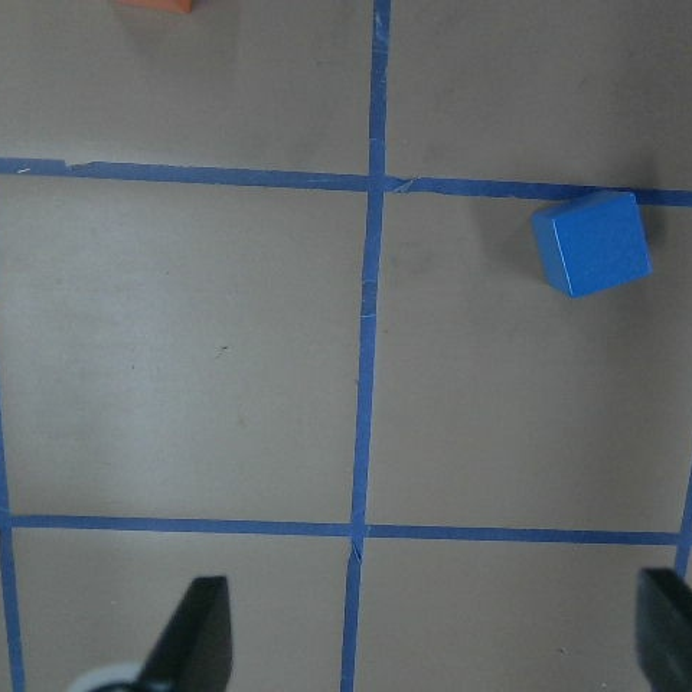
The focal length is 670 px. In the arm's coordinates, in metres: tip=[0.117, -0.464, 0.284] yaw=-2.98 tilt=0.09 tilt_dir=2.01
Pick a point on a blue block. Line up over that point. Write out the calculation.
Blue block: pixel (593, 245)
Where the gripper would land: (387, 356)
Gap right in the picture ≈ 0.117 m
Gap up in the picture ≈ 0.072 m
Picture right, in the arm's axes = (cos(yaw), sin(yaw)) = (cos(-2.98), sin(-2.98)) = (-0.987, -0.161)
Picture up, in the arm's axes = (-sin(yaw), cos(yaw)) = (0.161, -0.987)
Move = gap right × picture right + gap up × picture up = 0.117 × (-0.987, -0.161) + 0.072 × (0.161, -0.987) = (-0.104, -0.090) m
Target = tip + move = (0.117, -0.464) + (-0.104, -0.090) = (0.013, -0.554) m
Distance to move = √((-0.104)² + (-0.090)²) = 0.138 m
Lined up already (within 0.02 m)? 0.138 ≥ 0.02, so no
